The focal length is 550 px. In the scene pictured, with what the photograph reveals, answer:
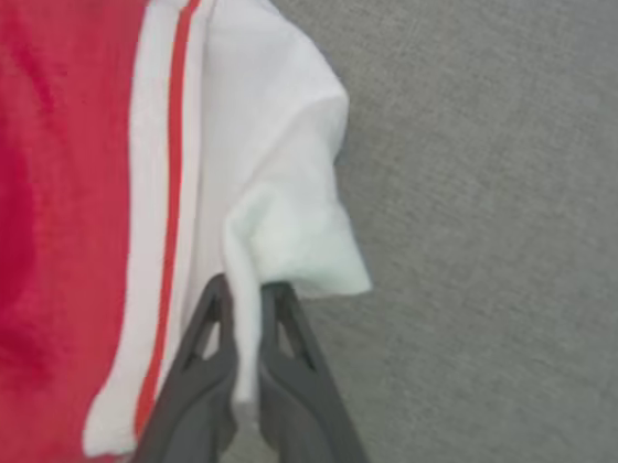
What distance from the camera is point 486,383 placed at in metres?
0.18

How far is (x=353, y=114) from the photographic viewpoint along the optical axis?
0.630 ft

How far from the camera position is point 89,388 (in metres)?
0.13

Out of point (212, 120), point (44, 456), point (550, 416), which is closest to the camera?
point (44, 456)

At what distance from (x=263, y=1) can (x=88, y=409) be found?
13.3 centimetres

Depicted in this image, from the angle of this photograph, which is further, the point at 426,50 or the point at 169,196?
the point at 426,50

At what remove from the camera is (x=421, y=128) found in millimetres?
195

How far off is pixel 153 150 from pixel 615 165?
16.3 cm

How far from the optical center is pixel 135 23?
0.499ft

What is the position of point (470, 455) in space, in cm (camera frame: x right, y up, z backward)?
(5.0, -7.0, -17.2)

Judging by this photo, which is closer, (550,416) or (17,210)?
(17,210)

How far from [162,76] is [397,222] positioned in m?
0.09

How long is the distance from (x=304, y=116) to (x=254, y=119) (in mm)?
15

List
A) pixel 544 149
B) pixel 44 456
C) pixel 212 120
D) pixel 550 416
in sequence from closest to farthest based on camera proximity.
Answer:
1. pixel 44 456
2. pixel 212 120
3. pixel 550 416
4. pixel 544 149

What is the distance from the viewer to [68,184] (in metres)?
0.14

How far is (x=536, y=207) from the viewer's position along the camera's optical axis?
0.20 m

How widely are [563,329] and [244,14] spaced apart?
14.5 cm

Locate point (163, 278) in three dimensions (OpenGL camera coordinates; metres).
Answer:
(-0.038, -0.012, -0.138)

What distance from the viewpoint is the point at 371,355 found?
173 mm

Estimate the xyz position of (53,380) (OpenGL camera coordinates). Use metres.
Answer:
(-0.067, -0.039, -0.132)

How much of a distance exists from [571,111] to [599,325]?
3.05 inches

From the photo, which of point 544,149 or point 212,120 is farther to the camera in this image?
point 544,149

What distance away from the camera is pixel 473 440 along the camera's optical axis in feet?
0.57
